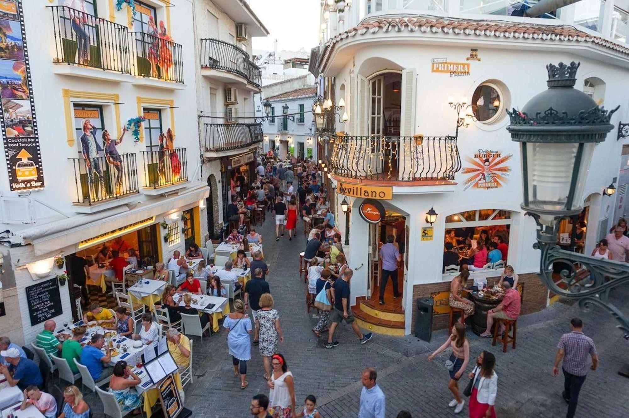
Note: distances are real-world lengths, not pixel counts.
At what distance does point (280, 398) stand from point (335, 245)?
658cm

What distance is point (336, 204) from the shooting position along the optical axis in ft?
54.7

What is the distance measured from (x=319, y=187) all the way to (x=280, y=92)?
26313 mm

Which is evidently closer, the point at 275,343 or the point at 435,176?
the point at 275,343

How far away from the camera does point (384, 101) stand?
13.8 m

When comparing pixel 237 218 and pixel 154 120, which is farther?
pixel 237 218

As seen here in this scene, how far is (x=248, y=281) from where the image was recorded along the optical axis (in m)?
9.95

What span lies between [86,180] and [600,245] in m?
13.9

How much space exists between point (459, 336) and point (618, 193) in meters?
12.3

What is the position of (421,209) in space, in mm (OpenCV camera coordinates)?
(2635, 23, 10109)

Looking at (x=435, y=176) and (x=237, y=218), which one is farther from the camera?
(x=237, y=218)

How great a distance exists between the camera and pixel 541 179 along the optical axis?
2.82m

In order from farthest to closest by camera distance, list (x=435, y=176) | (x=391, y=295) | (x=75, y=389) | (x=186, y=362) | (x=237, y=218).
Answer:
(x=237, y=218) → (x=391, y=295) → (x=435, y=176) → (x=186, y=362) → (x=75, y=389)

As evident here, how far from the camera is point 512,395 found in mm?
8172

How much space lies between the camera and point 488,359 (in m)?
6.33

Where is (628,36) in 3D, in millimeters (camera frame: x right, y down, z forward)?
(10684, -5885, 13938)

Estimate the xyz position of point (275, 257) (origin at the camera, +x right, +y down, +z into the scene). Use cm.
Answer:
(-157, 198, 1652)

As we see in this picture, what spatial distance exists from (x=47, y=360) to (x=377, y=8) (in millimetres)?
11076

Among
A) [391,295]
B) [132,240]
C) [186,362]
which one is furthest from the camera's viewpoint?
[132,240]

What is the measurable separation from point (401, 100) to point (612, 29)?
27.9 feet

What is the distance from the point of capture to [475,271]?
10961mm

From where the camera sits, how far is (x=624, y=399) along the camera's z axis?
805 cm

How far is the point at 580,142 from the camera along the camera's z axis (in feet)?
8.64
